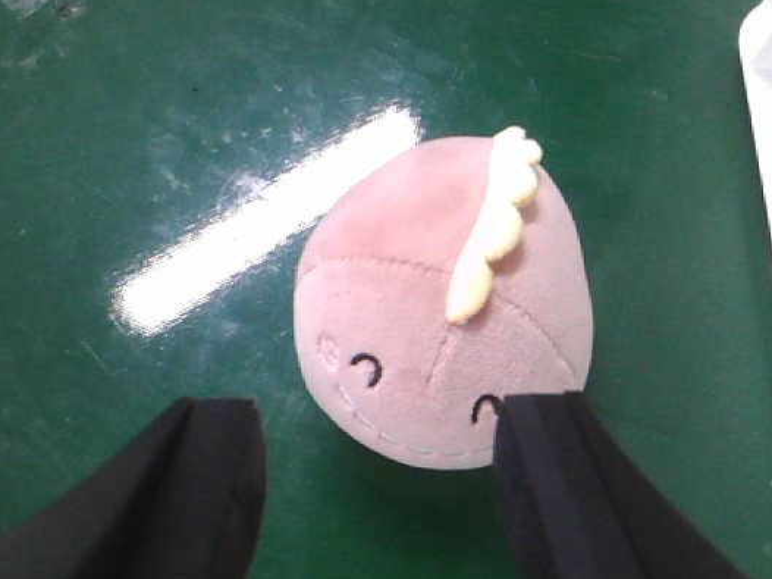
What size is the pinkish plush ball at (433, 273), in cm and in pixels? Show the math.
Actual size: about 8.3 cm
Opposite edges: (411, 150), (469, 468)
Size in pixels = sqrt((469 - 411)^2 + (468 - 150)^2) = 323 px
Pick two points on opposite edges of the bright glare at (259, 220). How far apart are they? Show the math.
Actual size: about 12.9 cm
Opposite edges: (121, 321), (409, 112)
Size in pixels = sqrt((409 - 121)^2 + (321 - 112)^2) = 356 px
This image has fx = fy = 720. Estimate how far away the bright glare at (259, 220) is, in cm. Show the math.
Distance = focal length * actual size / size in pixels = 720 * 12.9 / 356 = 26.1 cm
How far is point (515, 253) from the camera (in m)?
0.170
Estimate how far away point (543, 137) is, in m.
0.272
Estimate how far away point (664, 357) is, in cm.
23.8
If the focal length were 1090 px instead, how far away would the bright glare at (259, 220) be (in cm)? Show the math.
Distance = focal length * actual size / size in pixels = 1090 * 12.9 / 356 = 39.5 cm
